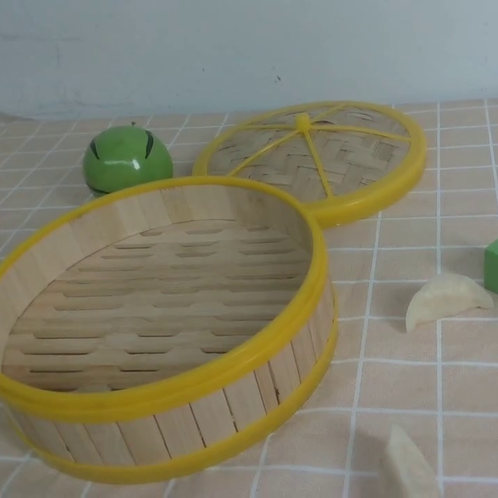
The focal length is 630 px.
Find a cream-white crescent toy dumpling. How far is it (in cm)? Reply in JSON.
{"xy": [449, 294], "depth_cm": 40.8}
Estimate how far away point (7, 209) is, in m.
0.63
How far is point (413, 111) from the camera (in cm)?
68.0
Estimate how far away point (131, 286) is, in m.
0.45
